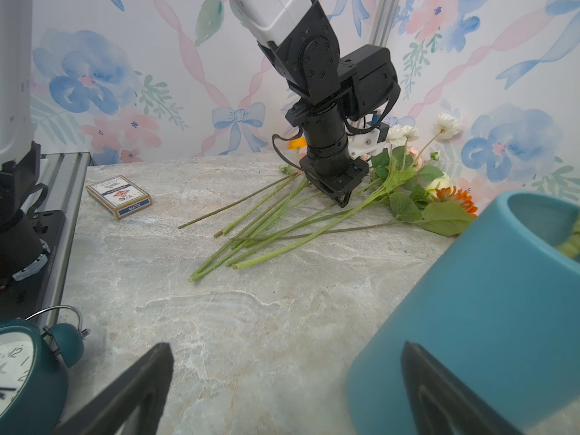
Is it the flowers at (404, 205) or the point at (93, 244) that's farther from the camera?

flowers at (404, 205)

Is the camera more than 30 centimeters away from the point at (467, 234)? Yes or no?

no

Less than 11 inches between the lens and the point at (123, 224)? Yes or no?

no

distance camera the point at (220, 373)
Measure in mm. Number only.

241

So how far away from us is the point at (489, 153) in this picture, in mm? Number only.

517

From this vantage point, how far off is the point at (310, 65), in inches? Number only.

9.8

